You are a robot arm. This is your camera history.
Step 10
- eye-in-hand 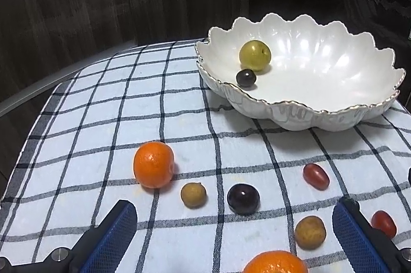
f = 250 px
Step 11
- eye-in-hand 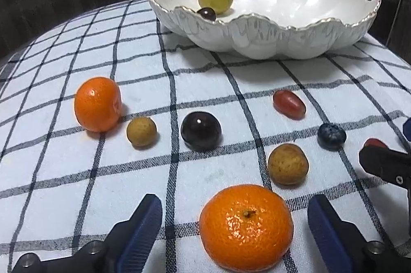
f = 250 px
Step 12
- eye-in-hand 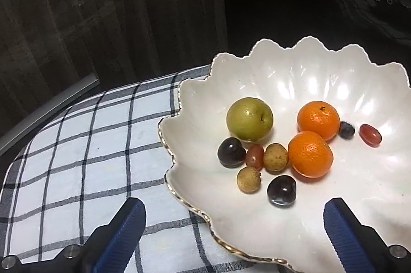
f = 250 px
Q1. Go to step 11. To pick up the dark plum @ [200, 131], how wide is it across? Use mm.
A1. Around 28 millimeters

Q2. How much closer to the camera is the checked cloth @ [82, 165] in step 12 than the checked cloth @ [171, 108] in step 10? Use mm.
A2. 58 millimeters

